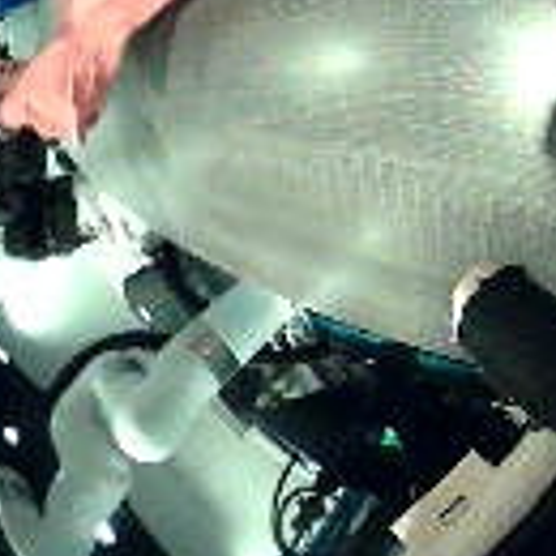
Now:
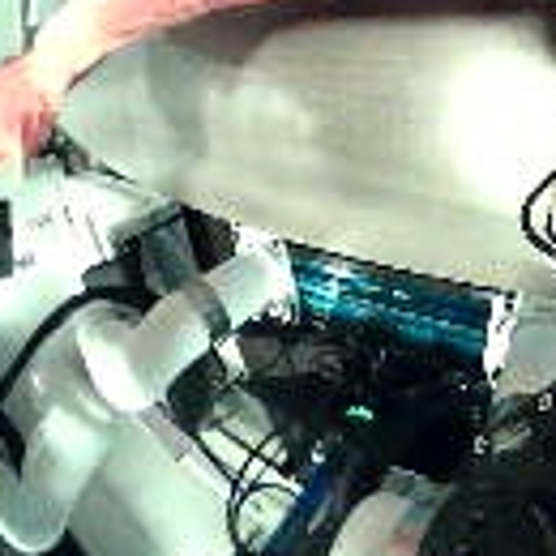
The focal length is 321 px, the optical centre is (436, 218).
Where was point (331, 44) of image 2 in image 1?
[238, 65]
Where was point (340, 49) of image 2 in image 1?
[248, 69]
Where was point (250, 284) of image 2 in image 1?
[255, 319]
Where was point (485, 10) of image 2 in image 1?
out of view
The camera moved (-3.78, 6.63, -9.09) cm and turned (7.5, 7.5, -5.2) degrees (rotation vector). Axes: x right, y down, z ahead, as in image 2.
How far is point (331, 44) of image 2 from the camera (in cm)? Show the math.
Same point in image 1: (238, 65)
Lens distortion: too large to triangulate
Depth by eye ≈ 24.1 cm
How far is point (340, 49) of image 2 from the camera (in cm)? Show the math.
Same point in image 1: (248, 69)
Lens distortion: too large to triangulate
Depth by eye ≈ 24.0 cm
